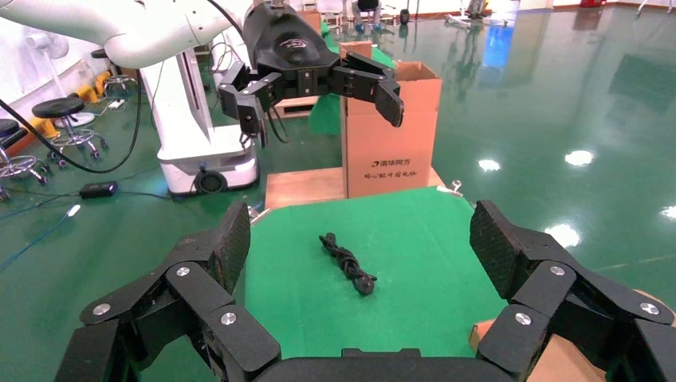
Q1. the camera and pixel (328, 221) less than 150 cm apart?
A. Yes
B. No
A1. A

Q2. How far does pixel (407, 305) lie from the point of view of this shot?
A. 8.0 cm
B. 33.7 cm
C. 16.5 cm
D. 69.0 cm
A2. D

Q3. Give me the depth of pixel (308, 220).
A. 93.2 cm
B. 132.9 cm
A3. A

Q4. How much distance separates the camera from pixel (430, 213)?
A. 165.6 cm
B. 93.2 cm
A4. B

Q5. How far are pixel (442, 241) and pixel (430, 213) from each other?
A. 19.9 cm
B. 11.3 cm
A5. B

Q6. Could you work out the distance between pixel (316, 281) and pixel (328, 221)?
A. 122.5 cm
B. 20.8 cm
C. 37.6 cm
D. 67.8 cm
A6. B

